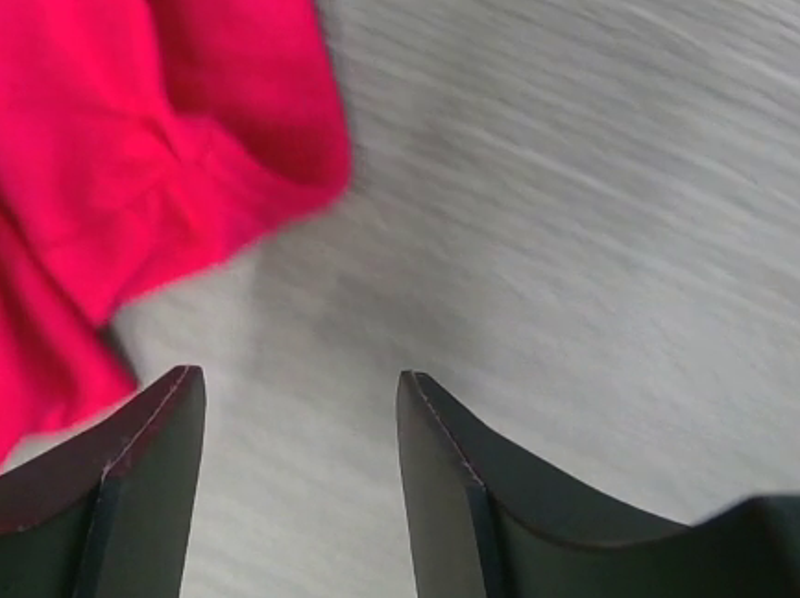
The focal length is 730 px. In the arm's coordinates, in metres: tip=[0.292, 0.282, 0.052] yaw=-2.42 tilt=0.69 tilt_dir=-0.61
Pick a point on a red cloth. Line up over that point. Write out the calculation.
Red cloth: at (21, 91)
Spot straight below the gripper: (327, 342)
Gap right in the image ≈ -0.067 m
Gap up in the image ≈ 0.062 m
Image right, in the arm's axes = (cos(yaw), sin(yaw)) = (cos(-2.42), sin(-2.42)) = (-0.751, -0.661)
Image up, in the arm's axes = (-sin(yaw), cos(yaw)) = (0.661, -0.751)
Move = gap right * image right + gap up * image up = -0.067 * (-0.751, -0.661) + 0.062 * (0.661, -0.751) = (0.091, -0.002) m
Goal = tip + move = (0.292, 0.282) + (0.091, -0.002) = (0.383, 0.280) m
Length of the move = sqrt(0.091^2 + (-0.002)^2) = 0.091 m
Lined up before the move (within 0.02 m)? 0.091 >= 0.02, so no
